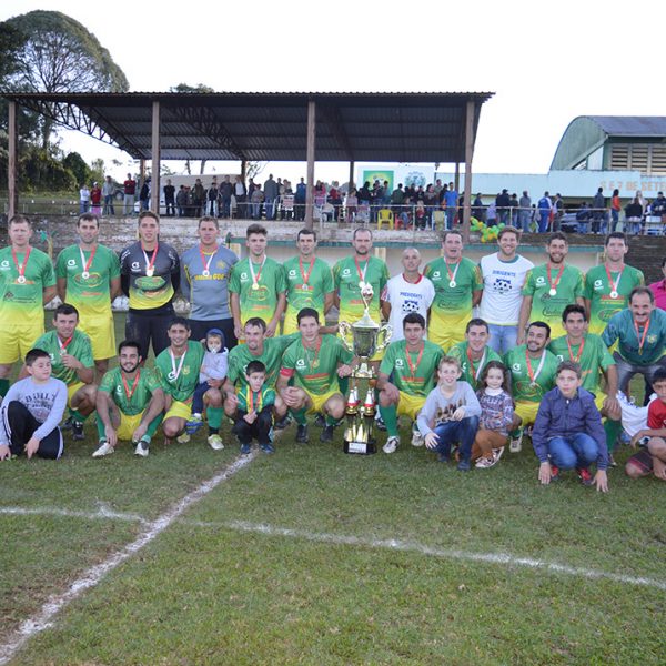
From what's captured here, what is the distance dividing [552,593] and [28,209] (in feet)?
88.9

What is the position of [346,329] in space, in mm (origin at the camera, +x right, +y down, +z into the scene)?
(131, -37, 6746)

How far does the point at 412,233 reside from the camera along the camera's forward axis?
20984 millimetres

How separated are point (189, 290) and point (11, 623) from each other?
176 inches

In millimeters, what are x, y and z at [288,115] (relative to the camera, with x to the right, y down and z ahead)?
(-1471, -7099, 23406)

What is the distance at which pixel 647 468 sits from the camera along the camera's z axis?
18.6 ft

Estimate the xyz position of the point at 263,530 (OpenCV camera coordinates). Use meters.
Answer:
(-0.42, 1.19, 4.31)

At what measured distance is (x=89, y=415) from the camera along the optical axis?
6988 mm

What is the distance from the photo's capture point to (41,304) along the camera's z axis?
22.3ft

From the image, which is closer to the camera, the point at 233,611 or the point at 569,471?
the point at 233,611

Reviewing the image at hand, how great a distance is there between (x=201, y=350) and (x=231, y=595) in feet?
11.1

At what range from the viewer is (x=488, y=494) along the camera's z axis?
5.12 metres

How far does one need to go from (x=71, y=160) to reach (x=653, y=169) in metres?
30.8

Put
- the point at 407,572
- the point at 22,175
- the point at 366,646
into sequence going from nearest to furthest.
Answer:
the point at 366,646
the point at 407,572
the point at 22,175

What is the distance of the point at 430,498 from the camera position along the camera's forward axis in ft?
16.4

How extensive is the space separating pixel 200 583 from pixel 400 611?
101 cm

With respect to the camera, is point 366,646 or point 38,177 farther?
point 38,177

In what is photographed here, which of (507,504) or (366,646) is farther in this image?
(507,504)

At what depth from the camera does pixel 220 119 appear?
24469 millimetres

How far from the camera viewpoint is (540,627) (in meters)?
3.23

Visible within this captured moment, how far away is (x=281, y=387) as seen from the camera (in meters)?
6.47

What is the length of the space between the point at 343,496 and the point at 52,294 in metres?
3.72

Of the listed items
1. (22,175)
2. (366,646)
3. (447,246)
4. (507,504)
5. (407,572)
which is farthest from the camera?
(22,175)
